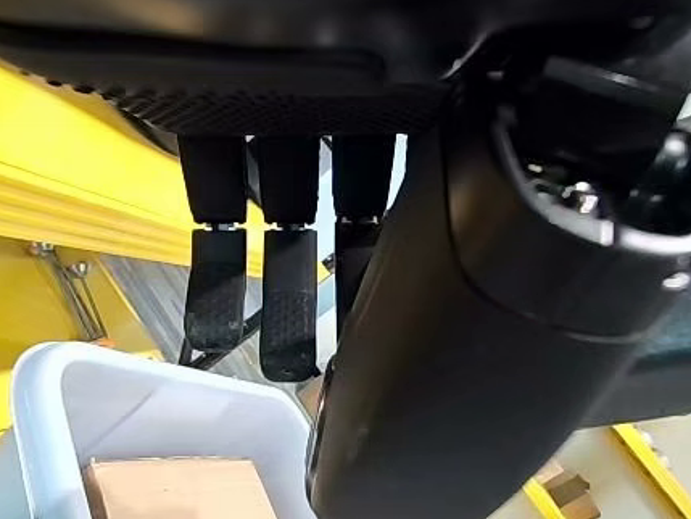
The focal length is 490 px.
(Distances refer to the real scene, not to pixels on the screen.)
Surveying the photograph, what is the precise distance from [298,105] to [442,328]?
0.125 ft

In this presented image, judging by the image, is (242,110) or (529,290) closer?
(529,290)

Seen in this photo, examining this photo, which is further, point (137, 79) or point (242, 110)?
point (242, 110)

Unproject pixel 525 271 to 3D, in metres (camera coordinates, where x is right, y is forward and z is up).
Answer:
(0.019, 0.052, -0.001)

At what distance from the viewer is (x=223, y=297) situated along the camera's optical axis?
14.5 cm

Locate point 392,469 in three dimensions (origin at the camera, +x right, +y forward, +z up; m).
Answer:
(0.008, 0.084, -0.035)

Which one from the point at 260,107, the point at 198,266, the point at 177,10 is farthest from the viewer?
the point at 198,266

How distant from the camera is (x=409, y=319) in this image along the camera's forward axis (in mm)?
65

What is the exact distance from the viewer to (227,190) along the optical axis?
140 millimetres

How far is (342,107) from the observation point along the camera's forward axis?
68 mm

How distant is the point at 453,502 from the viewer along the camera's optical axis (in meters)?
0.086

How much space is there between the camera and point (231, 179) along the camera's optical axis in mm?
138

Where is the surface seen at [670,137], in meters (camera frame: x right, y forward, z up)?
(0.036, 0.054, 0.013)

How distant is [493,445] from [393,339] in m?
0.021

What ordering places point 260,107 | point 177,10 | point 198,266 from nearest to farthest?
1. point 177,10
2. point 260,107
3. point 198,266

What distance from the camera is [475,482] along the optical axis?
0.264 ft

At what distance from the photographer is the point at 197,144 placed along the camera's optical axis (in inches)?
5.05

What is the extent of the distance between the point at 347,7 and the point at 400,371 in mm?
47

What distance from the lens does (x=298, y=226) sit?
0.143m

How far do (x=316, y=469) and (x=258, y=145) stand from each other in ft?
0.289

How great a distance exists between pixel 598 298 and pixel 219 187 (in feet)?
0.359

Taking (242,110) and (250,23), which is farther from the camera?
(242,110)

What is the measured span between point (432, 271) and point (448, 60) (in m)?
0.024
